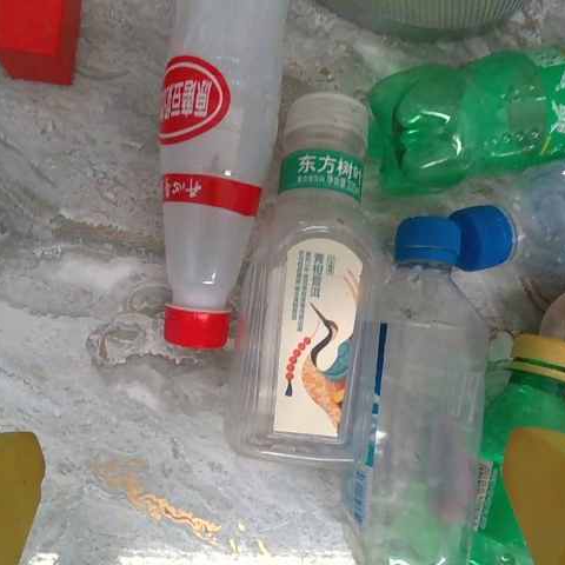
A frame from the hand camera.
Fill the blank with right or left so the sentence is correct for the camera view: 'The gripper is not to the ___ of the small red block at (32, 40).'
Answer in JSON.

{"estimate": "left"}

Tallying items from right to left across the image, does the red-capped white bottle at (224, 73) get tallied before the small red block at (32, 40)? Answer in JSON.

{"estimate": "yes"}

